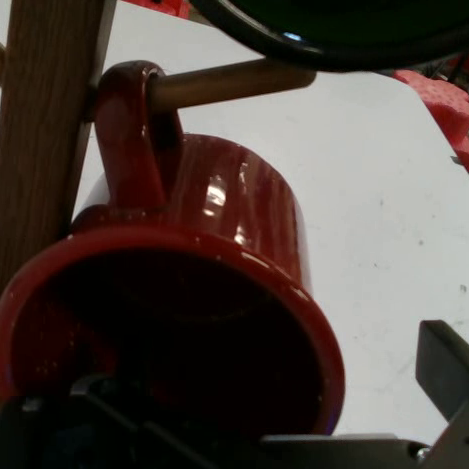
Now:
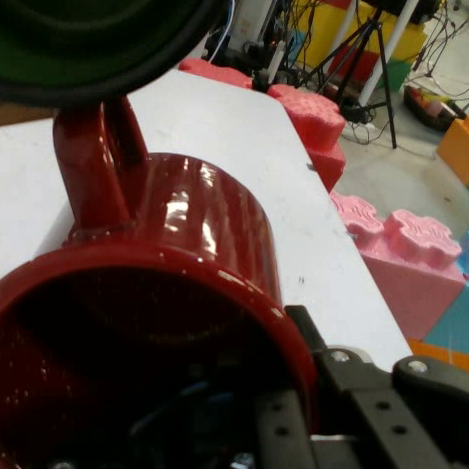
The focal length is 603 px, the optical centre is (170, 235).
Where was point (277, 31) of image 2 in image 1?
hidden
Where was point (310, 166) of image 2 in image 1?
[455, 160]
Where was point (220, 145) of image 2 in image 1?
[355, 134]
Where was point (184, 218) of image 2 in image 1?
moved
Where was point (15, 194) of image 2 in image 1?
hidden
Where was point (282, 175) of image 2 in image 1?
[426, 169]
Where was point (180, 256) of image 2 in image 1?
moved
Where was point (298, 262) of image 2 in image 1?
[456, 267]
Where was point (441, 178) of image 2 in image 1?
out of view
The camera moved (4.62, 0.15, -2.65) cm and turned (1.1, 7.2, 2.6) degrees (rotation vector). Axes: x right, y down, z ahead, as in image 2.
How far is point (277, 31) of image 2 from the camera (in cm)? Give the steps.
Match in image 1: hidden, so can't triangulate
Estimated depth ≈ 246.7 cm
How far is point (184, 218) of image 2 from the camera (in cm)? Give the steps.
Match in image 1: it moved, so can't triangulate
Estimated depth ≈ 14.3 cm
